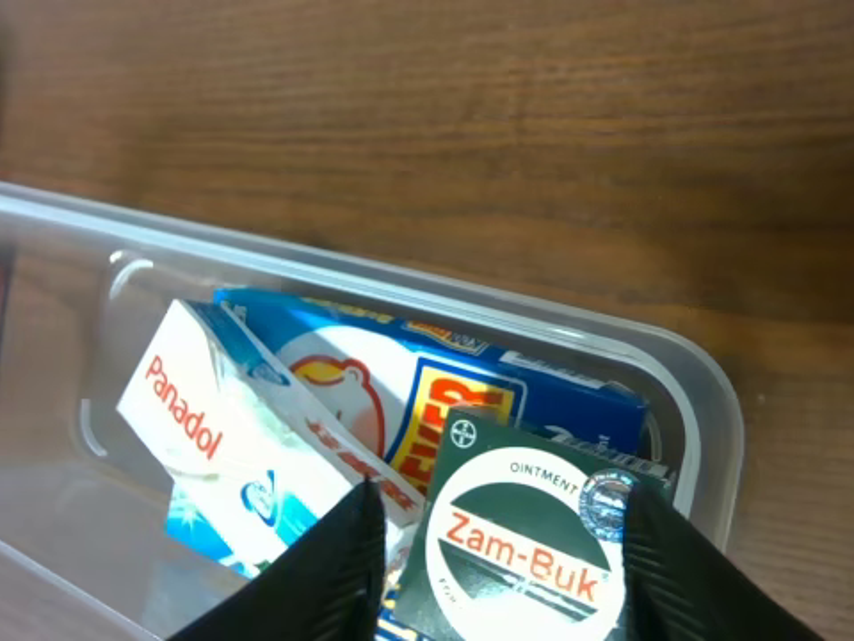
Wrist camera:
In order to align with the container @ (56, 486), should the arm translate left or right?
left
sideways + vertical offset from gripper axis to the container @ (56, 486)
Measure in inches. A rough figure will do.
left: 9 inches and down: 5 inches
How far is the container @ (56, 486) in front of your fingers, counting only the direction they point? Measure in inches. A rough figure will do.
6 inches
